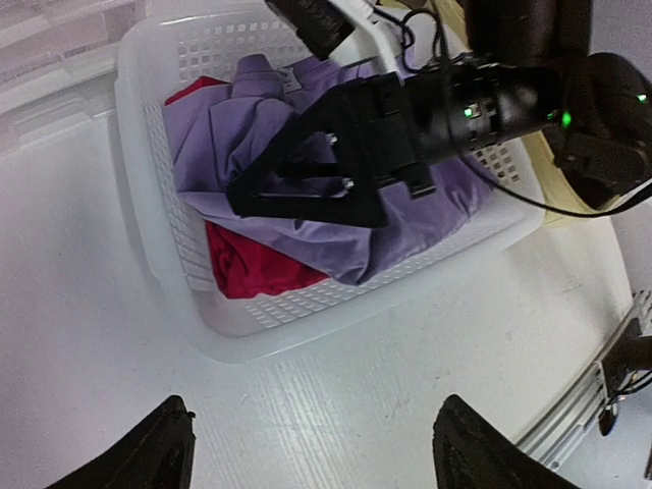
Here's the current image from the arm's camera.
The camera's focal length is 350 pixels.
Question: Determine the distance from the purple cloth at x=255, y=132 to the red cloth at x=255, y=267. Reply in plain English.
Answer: Straight-line distance, the purple cloth at x=255, y=132 to the red cloth at x=255, y=267: 10.0 cm.

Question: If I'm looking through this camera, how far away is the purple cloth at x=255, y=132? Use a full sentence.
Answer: The purple cloth at x=255, y=132 sits 25.1 cm from the camera.

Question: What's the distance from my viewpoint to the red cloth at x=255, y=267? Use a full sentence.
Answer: Relative to the camera, the red cloth at x=255, y=267 sits at a depth of 25.2 cm.

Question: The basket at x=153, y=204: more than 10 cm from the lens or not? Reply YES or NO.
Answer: YES

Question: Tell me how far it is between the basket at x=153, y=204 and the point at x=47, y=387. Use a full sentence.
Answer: The vector from the basket at x=153, y=204 to the point at x=47, y=387 has a length of 19.8 cm.

